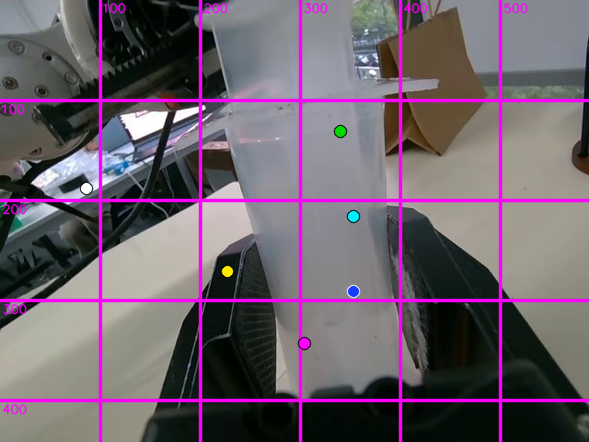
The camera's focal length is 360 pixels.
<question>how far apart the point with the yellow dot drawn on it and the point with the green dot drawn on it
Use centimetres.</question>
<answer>3.9</answer>
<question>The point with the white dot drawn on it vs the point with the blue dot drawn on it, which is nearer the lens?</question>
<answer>point with the blue dot drawn on it</answer>
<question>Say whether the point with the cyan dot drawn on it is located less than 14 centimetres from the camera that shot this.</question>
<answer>Yes</answer>
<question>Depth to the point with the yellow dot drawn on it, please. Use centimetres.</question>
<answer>7.8</answer>
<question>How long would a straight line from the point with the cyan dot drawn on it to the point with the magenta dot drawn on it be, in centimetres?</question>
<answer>3.7</answer>
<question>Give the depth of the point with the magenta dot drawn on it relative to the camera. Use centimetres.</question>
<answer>9.6</answer>
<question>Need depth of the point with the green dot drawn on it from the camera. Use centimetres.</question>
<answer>7.7</answer>
